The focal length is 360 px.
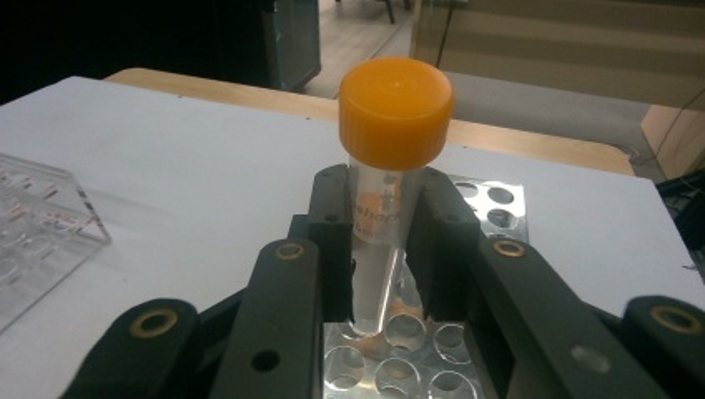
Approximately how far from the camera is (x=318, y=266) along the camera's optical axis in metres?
0.07

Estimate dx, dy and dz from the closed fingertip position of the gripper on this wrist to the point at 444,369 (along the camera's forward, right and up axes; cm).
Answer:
(4.5, 3.2, -6.8)

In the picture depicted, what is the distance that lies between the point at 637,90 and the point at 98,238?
1626 mm

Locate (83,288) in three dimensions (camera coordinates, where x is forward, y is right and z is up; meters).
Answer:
(0.271, -0.203, -0.067)

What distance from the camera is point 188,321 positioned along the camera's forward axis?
2.29 inches

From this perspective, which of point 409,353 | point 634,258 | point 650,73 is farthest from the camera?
point 650,73

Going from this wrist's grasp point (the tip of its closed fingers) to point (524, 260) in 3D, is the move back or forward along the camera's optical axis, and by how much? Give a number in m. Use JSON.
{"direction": "back", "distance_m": 0.042}

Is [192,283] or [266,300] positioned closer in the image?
[266,300]

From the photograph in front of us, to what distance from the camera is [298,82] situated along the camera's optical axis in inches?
75.51

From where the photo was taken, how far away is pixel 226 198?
1.156 feet

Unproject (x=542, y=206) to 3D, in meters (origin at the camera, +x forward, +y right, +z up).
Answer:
(0.351, 0.186, -0.008)

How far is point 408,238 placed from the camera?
0.316ft

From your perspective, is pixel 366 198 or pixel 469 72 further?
pixel 469 72

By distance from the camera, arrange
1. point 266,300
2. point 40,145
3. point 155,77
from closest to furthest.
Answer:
point 266,300 → point 40,145 → point 155,77

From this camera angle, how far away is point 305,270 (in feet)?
0.22

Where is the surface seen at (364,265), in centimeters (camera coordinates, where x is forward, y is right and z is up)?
(10.0, 0.4, -1.8)

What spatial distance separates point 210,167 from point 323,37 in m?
2.80

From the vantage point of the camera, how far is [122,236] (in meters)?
0.31

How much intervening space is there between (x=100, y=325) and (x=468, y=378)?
24.4cm

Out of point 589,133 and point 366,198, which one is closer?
point 366,198

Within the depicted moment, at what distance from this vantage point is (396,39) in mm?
2932

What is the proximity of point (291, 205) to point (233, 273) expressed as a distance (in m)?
0.09

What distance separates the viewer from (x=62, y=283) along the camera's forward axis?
0.27 metres

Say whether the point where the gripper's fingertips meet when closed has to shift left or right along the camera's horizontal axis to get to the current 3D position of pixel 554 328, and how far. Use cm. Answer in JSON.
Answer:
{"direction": "right", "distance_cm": 2.2}

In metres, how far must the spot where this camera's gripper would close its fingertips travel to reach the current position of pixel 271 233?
0.22

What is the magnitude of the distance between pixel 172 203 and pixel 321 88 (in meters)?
1.91

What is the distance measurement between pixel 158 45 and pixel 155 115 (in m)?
0.98
